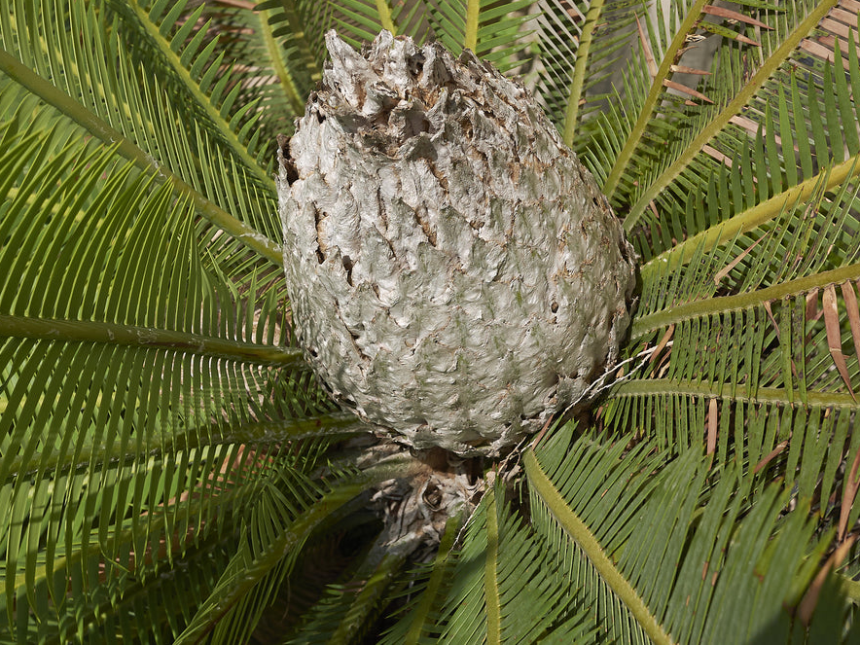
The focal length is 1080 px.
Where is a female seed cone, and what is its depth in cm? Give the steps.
Position in the image: (445, 251)
Opposite edges: (332, 31), (530, 431)
Apparent size = sqrt((530 - 332)^2 + (431 - 31)^2) = 446 px
Real size ≈ 28.0 cm
Depth = focal length * real size / apparent size = 1080 * 28.0 / 446 = 67.8 cm
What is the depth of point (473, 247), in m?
0.656
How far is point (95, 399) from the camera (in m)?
0.597
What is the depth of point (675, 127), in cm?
85.9
